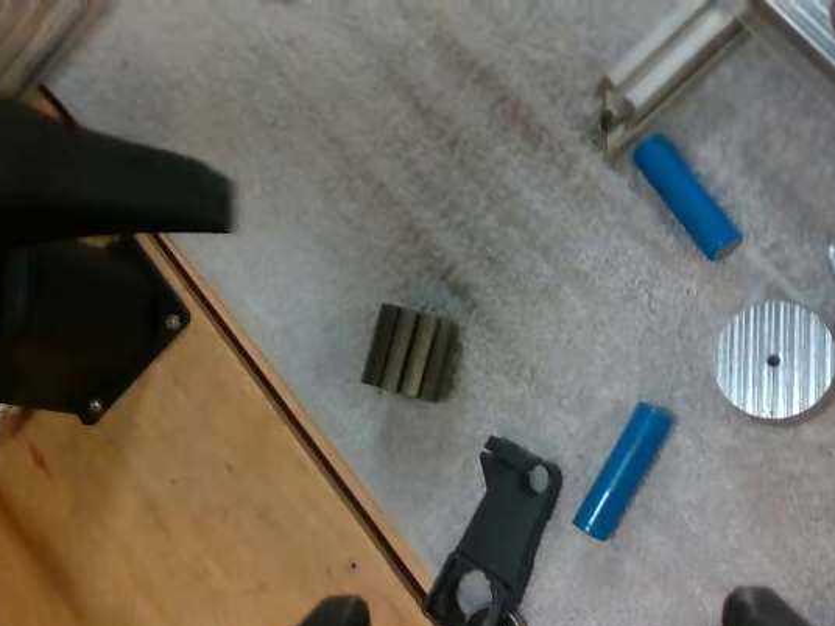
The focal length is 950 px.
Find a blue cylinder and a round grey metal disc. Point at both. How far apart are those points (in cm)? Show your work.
Blue cylinder: at (636, 450), depth ≈ 42.7 cm
Round grey metal disc: at (778, 358), depth ≈ 39.6 cm
Gap in the image plane ≈ 6.8 cm
Depth gap = 42.7 − 39.6 = 3.1 cm
Straight-line distance = √(gap in the image plane² + depth gap²) = √(6.8² + 3.1²) = 7.5 cm
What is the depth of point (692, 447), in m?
0.431
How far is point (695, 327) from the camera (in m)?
0.439
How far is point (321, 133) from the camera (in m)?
0.531
